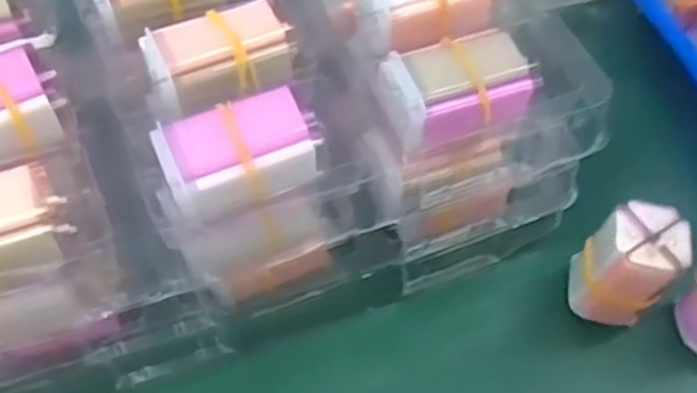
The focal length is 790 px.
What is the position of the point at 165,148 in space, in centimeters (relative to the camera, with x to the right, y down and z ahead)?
(-6.6, -1.7, 29.0)

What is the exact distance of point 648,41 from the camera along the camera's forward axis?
483 millimetres

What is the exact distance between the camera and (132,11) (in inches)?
13.55

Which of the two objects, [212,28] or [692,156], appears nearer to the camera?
[212,28]

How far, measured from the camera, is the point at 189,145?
29.1 cm

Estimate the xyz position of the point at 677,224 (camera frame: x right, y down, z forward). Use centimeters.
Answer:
(14.3, 1.2, 33.5)

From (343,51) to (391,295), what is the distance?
120 mm

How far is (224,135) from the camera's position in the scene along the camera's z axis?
0.295 m

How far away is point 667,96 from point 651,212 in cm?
17.2

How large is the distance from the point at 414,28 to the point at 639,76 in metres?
0.203

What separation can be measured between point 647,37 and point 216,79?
0.289m

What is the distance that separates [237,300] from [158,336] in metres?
0.037

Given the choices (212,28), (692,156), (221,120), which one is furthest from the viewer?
(692,156)

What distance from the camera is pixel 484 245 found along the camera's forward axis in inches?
15.30

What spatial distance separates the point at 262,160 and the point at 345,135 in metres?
0.102

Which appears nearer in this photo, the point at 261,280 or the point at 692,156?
the point at 261,280

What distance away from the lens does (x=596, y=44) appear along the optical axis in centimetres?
48.7

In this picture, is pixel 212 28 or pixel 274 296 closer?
pixel 212 28

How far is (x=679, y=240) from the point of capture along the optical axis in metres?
0.330

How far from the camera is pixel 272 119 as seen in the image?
29.7 cm

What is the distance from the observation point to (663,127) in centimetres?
48.0

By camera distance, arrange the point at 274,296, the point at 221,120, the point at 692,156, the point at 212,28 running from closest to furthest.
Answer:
the point at 221,120 → the point at 212,28 → the point at 274,296 → the point at 692,156

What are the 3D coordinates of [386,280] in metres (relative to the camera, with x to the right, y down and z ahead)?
(0.018, 0.040, 0.375)
